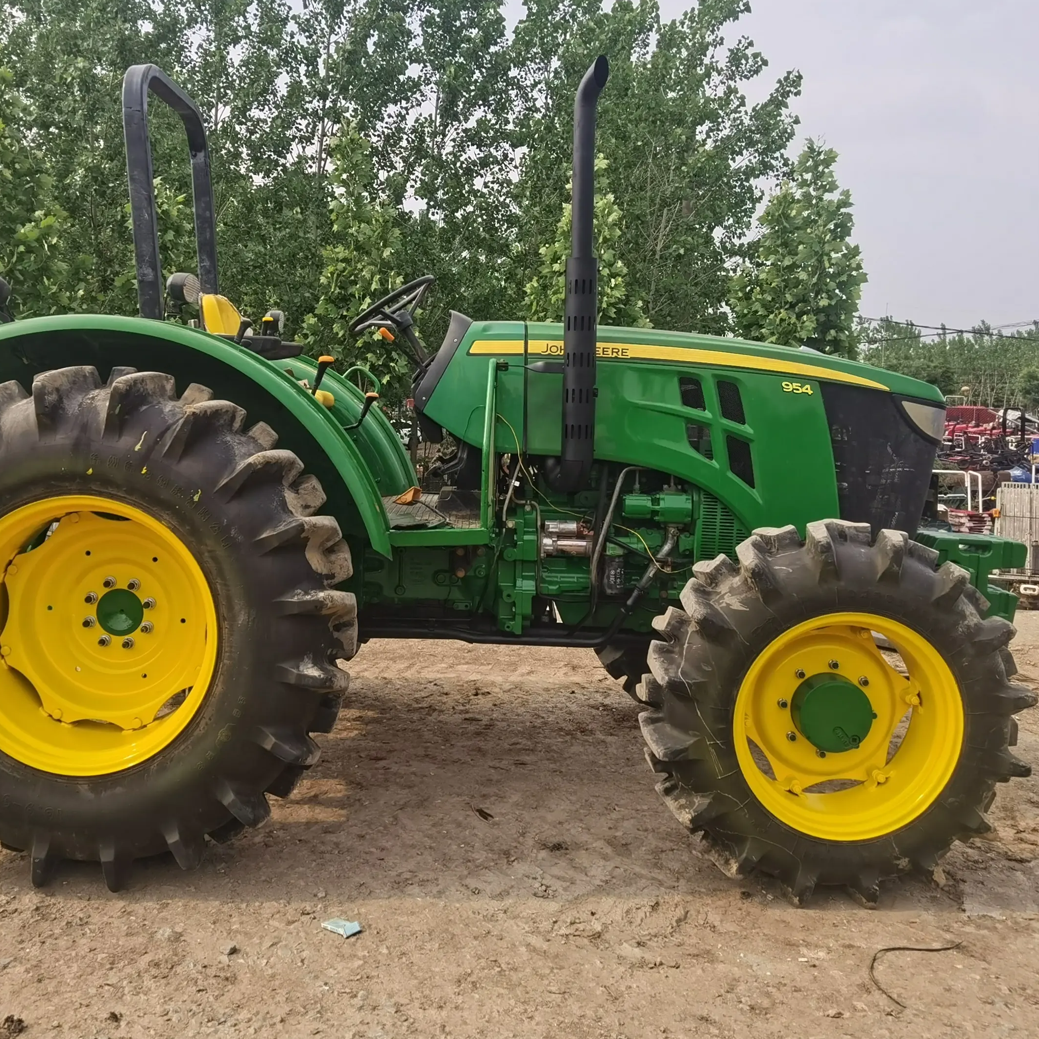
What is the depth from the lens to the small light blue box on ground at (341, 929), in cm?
245.5
